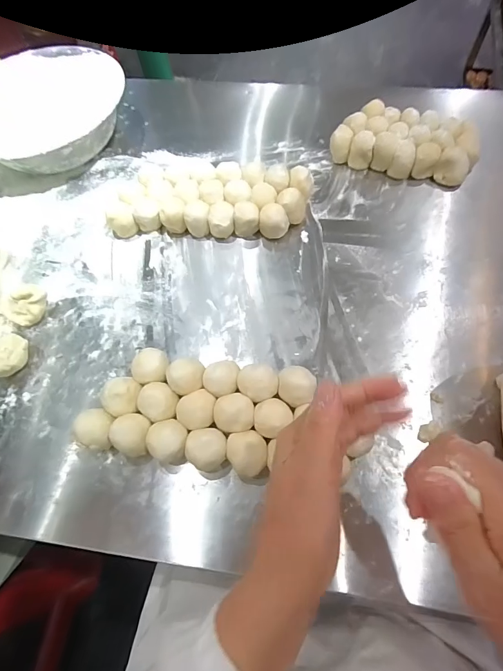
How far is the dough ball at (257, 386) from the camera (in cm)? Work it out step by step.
Edges: (237, 383), (278, 383)
Physical size ≈ 4.8 cm
Apparent size = 278 - 237 = 41 px
Focal length ≈ 360 px
Depth = focal length * physical size / apparent size = 360 * 4.8 / 41 = 42.1 cm
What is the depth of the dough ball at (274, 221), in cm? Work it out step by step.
Edges: (274, 202), (274, 239)
Physical size ≈ 5.4 cm
Apparent size = 239 - 202 = 37 px
Depth = focal length * physical size / apparent size = 360 * 5.4 / 37 = 52.5 cm
